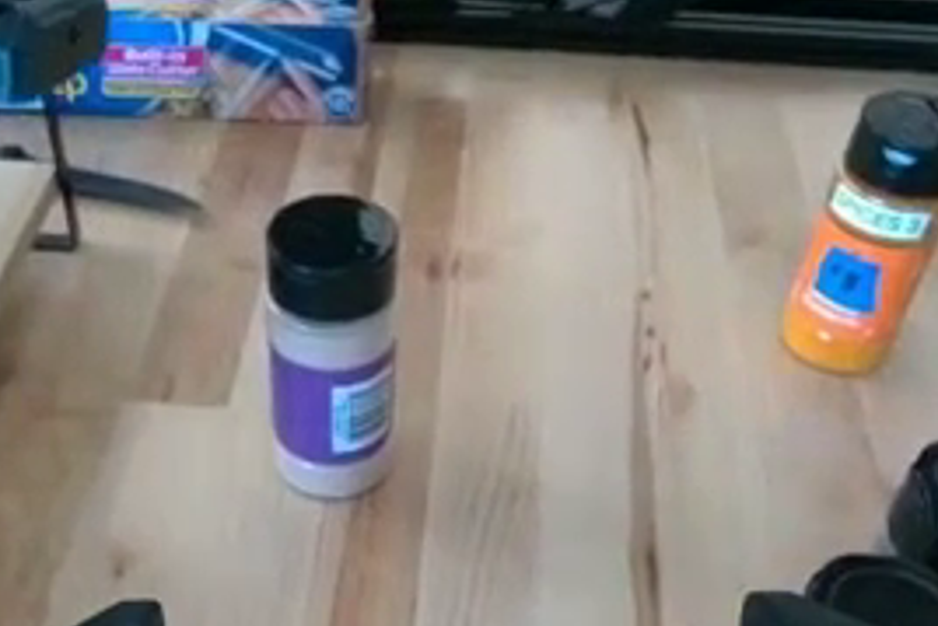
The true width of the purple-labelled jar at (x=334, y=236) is 4 cm.
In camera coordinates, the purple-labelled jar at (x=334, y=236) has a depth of 38 cm.
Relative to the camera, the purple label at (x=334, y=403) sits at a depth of 41 cm.
